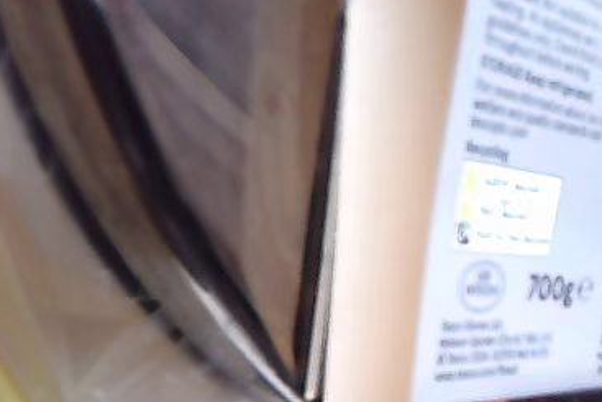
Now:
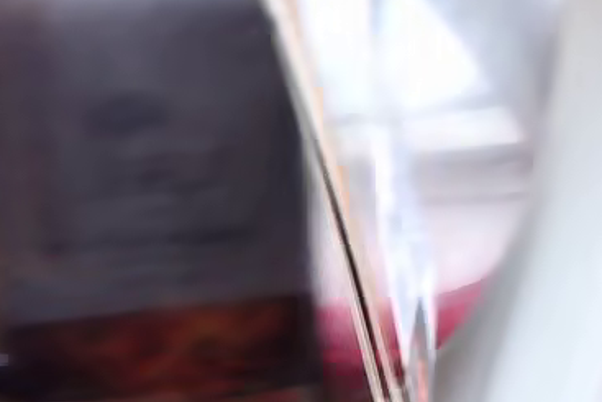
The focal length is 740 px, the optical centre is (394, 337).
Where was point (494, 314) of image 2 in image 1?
out of view
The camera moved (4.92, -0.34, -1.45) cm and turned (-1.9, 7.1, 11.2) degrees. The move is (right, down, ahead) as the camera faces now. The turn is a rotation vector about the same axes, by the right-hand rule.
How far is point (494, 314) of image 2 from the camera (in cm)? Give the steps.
Match in image 1: out of view, so can't triangulate
Depth by eye ≈ 32.9 cm
